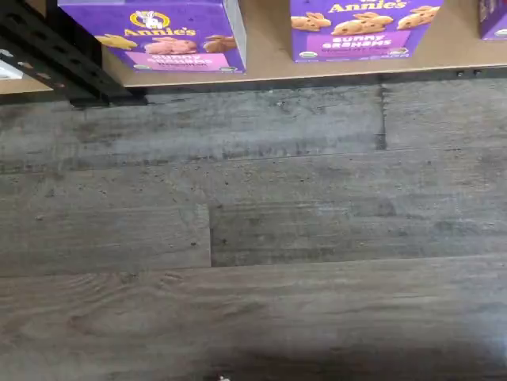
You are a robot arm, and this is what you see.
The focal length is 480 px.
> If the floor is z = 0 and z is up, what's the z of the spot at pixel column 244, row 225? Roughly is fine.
About 0 cm
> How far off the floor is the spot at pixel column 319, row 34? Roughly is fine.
About 16 cm
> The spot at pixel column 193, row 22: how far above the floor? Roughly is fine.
About 23 cm
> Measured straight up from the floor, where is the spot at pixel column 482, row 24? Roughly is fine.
About 8 cm
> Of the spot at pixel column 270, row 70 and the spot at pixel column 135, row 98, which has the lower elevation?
The spot at pixel column 135, row 98
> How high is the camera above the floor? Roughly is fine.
About 64 cm
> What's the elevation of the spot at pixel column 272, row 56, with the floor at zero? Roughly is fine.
About 7 cm
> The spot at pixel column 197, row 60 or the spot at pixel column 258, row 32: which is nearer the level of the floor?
The spot at pixel column 258, row 32
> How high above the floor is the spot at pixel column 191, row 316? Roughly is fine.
About 0 cm
